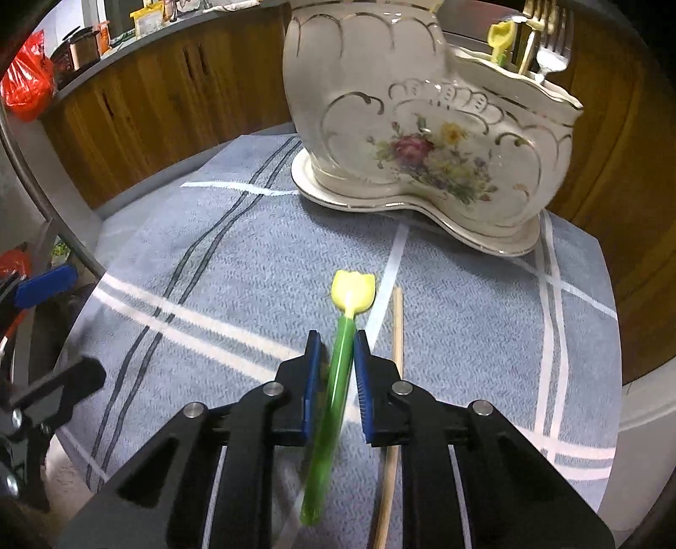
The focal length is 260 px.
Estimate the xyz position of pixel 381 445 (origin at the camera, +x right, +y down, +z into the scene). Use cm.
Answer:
(1.4, 5.2, 6.7)

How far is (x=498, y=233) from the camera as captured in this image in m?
0.130

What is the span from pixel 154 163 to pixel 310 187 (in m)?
1.272

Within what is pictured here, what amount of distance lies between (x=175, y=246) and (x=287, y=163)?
0.118m

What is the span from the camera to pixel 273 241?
16.7cm

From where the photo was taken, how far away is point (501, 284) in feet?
0.474

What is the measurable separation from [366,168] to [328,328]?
0.293 feet

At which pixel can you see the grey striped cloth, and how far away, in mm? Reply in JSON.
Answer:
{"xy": [254, 262], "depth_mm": 159}

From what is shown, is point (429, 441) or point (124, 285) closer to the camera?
point (429, 441)

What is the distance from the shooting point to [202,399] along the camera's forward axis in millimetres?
112

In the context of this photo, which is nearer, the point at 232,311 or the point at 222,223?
the point at 232,311

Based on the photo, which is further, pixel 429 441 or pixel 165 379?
pixel 165 379

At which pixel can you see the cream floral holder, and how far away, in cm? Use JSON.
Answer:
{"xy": [423, 139], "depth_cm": 10.9}

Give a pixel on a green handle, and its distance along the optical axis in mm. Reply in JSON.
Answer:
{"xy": [338, 372], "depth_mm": 117}

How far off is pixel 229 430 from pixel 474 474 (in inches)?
2.78

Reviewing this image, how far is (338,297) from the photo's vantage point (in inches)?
5.56

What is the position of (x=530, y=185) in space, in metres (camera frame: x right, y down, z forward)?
(0.094, -0.044, 0.093)

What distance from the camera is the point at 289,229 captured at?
0.569ft

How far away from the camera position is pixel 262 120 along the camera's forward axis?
109.5 centimetres

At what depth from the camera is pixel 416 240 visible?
16.5cm

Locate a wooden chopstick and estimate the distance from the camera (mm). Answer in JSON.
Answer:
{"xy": [397, 321], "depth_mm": 135}
